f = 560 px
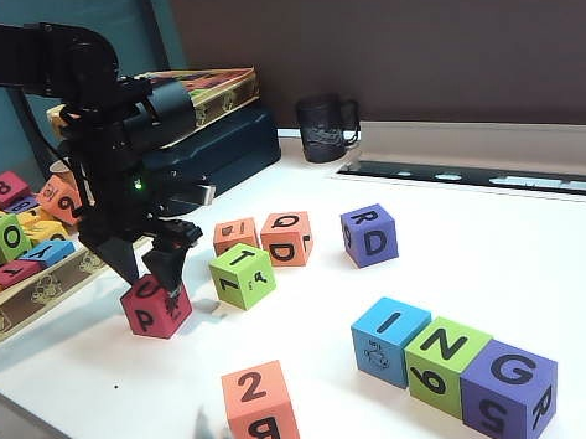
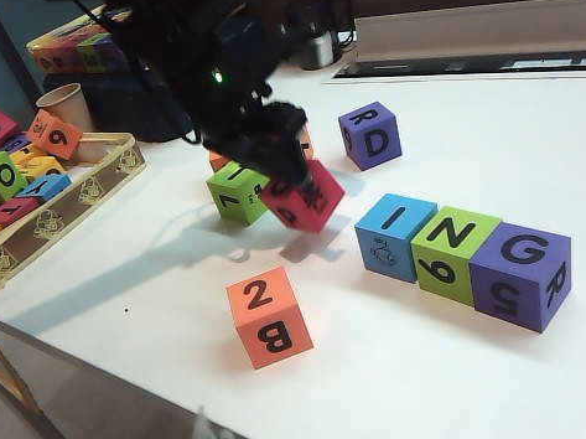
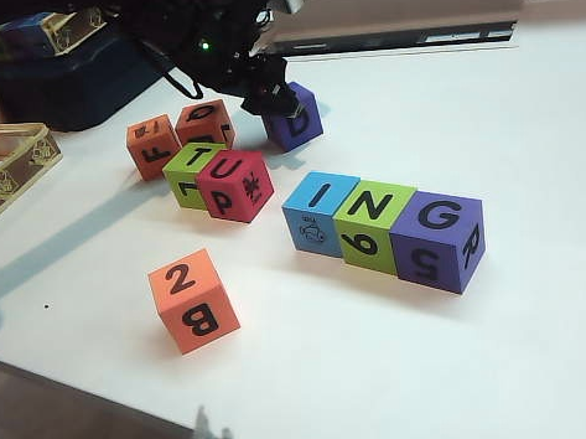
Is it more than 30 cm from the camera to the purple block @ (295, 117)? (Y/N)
Y
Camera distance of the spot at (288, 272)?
around 47.6 cm
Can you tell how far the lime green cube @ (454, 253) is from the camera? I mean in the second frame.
around 41.7 cm
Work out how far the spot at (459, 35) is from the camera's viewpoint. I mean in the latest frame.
around 73.8 cm
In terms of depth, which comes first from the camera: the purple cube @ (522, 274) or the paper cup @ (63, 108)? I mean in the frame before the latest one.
the purple cube
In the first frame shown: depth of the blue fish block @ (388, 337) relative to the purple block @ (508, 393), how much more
around 7.1 cm
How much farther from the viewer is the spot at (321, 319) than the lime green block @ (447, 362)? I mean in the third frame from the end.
around 15.7 cm
